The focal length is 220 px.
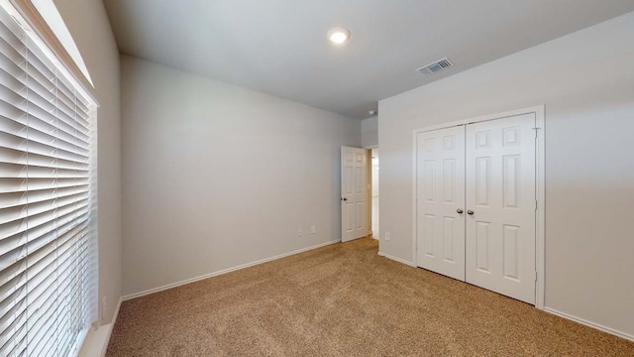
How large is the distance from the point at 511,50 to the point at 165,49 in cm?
356

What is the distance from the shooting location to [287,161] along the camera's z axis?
3.63 meters

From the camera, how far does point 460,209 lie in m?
2.76

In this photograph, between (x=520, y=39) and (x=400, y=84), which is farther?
(x=400, y=84)

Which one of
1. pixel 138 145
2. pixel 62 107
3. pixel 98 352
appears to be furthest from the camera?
pixel 138 145

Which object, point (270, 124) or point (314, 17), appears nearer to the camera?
point (314, 17)

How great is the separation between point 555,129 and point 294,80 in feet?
9.36

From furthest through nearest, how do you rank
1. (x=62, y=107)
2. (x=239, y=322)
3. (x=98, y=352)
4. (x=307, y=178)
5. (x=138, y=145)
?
(x=307, y=178) > (x=138, y=145) > (x=239, y=322) > (x=98, y=352) > (x=62, y=107)

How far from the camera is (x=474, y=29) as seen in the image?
195 centimetres

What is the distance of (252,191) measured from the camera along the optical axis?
10.6 ft

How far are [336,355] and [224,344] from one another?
0.89 m

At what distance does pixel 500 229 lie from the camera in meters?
2.45

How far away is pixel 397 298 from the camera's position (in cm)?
234

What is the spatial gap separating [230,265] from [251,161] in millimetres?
1486

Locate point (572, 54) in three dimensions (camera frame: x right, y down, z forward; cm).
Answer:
(235, -115, 201)

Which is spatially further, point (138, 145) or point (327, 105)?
point (327, 105)

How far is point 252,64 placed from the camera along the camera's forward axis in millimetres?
2527

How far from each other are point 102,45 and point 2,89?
52.3 inches

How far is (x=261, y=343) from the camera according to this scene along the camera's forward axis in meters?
1.75

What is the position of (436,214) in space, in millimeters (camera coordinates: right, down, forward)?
(1640, 497, 2992)

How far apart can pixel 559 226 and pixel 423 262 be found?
1.49m

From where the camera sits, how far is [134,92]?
2.36 metres

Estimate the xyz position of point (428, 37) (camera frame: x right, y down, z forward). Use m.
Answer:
(1.06, -1.34, 2.06)
